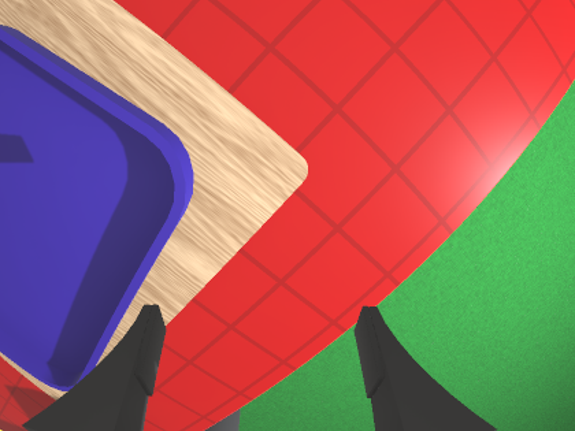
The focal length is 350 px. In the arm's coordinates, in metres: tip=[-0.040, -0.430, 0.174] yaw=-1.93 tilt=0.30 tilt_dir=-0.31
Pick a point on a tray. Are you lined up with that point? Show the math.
Tray: at (41, 201)
Spot straight below the gripper: (264, 216)
Error right in the picture ≈ -0.176 m
Error up in the picture ≈ 0.009 m
Picture right, in the arm's axes = (cos(yaw), sin(yaw)) = (cos(-1.93), sin(-1.93)) = (-0.352, -0.936)
Picture up, in the arm's axes = (-sin(yaw), cos(yaw)) = (0.936, -0.352)
Move = error right · picture right + error up · picture up = -0.176 · (-0.352, -0.936) + 0.009 · (0.936, -0.352) = (0.070, 0.162) m
Goal = tip + move = (-0.040, -0.430) + (0.070, 0.162) = (0.030, -0.268) m
Length of the move = √(0.070² + 0.162²) = 0.176 m
Lined up (within 0.02 m)? 0.176 ≥ 0.02, so no
